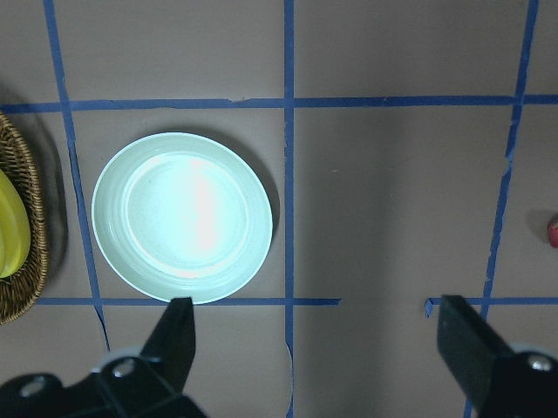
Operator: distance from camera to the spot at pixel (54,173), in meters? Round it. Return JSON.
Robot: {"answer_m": 0.45}
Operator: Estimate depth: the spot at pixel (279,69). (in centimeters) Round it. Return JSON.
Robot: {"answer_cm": 41}
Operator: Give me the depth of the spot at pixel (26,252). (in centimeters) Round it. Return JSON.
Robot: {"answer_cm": 45}
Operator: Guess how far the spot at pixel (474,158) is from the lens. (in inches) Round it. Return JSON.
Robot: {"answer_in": 17}
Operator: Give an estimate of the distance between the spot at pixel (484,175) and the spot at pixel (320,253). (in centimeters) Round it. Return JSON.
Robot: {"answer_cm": 20}
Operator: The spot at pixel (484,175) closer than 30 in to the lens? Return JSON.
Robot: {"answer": true}
